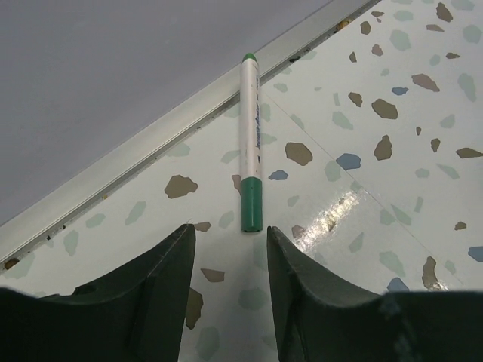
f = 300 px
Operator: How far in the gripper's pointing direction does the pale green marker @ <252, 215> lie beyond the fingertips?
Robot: 0.7in.
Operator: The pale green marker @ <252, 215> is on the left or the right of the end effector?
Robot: Right.
